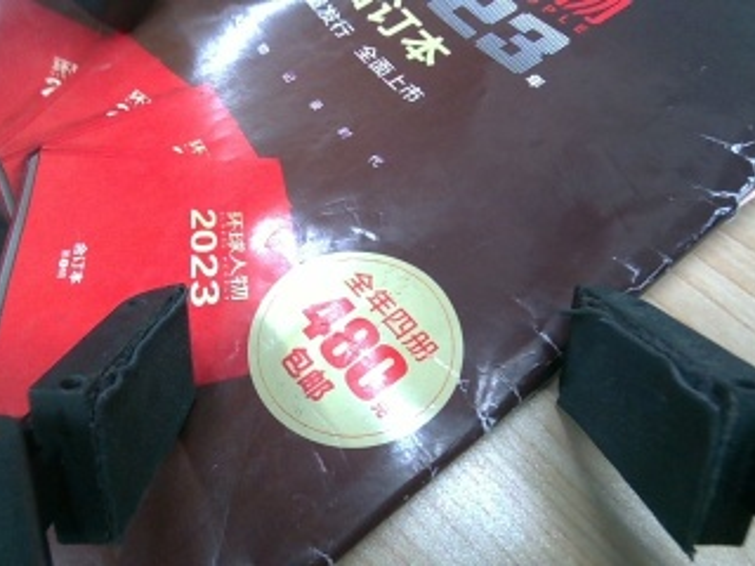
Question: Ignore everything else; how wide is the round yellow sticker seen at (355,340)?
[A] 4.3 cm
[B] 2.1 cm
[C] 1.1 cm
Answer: [A] 4.3 cm

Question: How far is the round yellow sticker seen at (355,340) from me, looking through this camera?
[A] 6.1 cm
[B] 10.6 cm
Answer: [B] 10.6 cm

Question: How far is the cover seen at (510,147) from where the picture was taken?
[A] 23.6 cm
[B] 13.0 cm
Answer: [B] 13.0 cm

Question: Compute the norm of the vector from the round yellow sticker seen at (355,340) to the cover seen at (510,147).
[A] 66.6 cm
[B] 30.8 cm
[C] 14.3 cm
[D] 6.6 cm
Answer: [D] 6.6 cm

